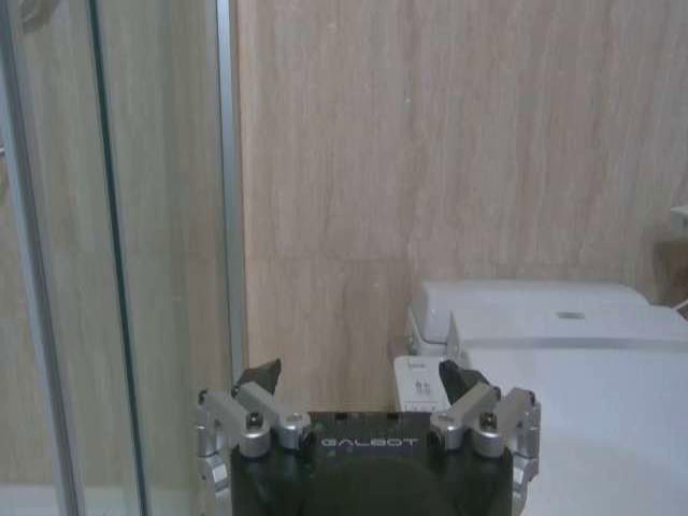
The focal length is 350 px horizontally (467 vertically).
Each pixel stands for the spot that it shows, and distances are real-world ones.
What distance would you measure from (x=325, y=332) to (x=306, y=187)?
256mm

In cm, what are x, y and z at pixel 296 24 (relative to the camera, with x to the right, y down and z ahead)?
(-11.1, -37.1, 71.4)

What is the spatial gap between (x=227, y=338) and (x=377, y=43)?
578 millimetres

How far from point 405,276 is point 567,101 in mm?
444

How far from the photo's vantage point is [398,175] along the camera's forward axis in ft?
2.498

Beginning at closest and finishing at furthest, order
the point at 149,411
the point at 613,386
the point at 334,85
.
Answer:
1. the point at 613,386
2. the point at 149,411
3. the point at 334,85

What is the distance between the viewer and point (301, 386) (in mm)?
843

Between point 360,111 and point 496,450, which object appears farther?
point 360,111

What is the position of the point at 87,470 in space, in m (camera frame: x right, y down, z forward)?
(-0.297, 0.175, 0.392)

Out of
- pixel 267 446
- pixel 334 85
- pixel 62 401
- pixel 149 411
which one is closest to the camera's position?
pixel 267 446

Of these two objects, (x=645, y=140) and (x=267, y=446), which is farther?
(x=645, y=140)

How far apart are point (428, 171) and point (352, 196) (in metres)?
0.171

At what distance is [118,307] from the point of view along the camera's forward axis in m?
0.433

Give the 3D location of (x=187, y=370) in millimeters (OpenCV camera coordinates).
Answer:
(-302, 148, 647)

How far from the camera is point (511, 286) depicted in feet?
2.286

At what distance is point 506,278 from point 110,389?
2.530 feet

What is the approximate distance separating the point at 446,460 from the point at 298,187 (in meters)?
0.681

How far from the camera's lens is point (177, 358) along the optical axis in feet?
1.983

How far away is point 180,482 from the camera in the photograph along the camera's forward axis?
634 millimetres

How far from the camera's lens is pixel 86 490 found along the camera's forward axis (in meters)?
0.391

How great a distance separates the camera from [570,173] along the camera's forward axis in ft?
2.531

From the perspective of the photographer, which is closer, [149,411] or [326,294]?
[149,411]

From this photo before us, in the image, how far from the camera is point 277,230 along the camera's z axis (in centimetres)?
78.0
